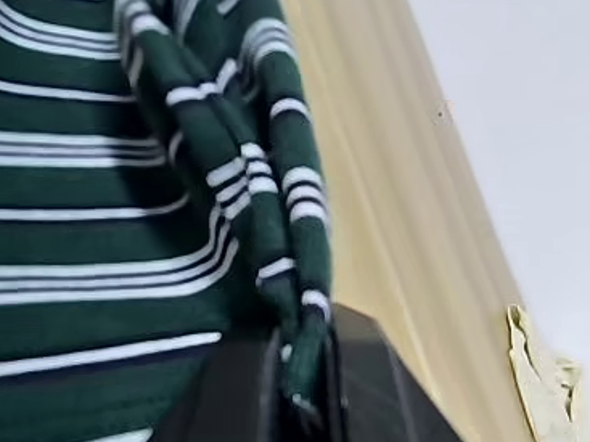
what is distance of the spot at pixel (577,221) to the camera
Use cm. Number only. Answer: 63.0
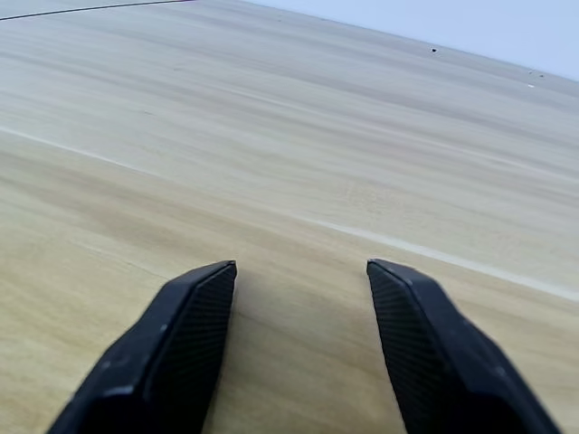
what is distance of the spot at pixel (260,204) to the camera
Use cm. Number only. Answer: 13.4
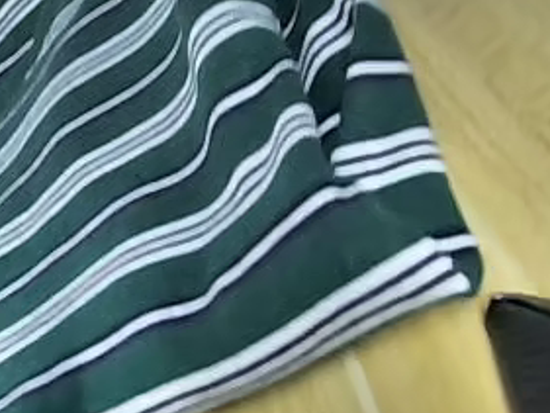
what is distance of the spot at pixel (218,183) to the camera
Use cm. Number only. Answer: 13.6
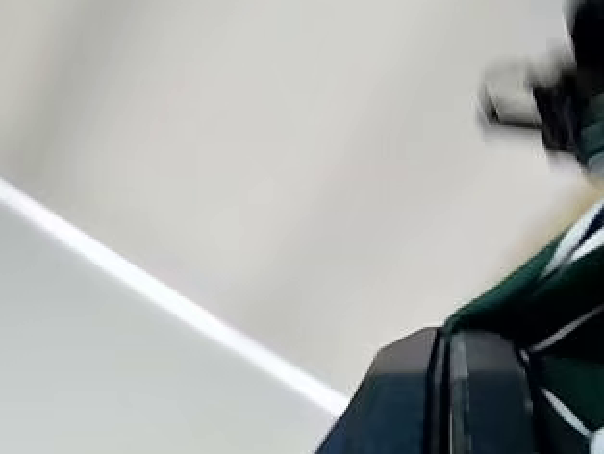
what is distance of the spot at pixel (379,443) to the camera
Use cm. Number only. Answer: 6.3
